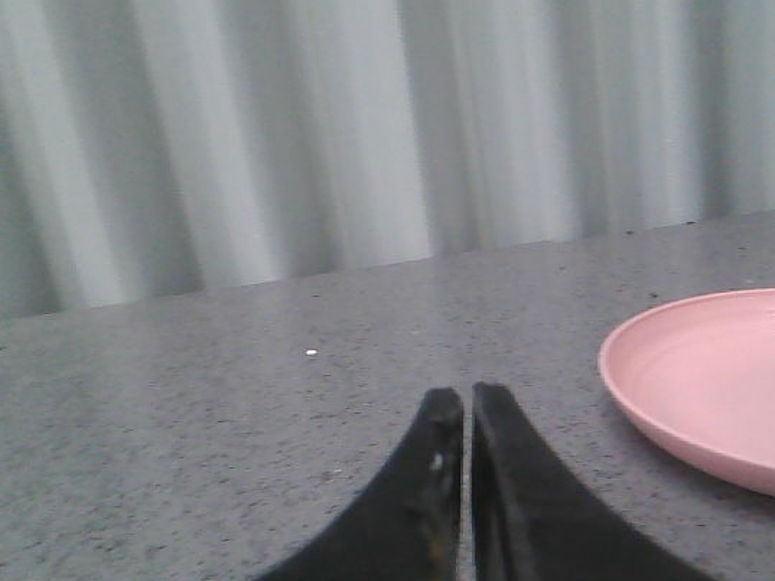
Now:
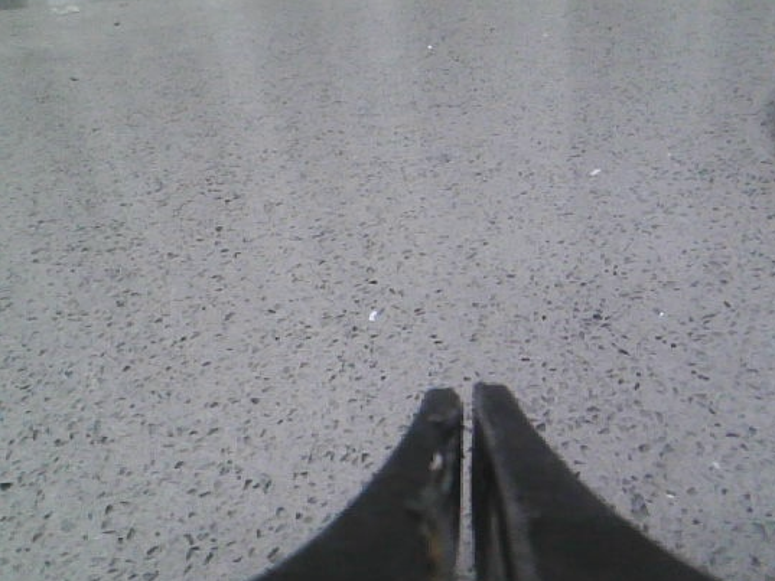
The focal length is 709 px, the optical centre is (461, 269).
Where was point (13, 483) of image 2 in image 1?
out of view
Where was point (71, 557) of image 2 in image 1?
out of view
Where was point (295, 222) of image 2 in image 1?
[170, 567]
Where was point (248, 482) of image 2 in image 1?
out of view
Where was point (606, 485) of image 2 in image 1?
out of view
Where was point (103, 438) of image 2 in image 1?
out of view
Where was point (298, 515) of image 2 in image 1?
out of view
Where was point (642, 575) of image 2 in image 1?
on the gripper
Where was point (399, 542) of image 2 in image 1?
on the gripper
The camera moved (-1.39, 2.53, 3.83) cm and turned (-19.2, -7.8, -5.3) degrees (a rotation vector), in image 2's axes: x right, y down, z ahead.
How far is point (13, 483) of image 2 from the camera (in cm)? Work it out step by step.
Same point in image 1: out of view, so can't triangulate
Depth ≈ 18.2 cm
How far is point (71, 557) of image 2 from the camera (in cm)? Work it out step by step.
Same point in image 1: out of view, so can't triangulate
Depth ≈ 16.2 cm
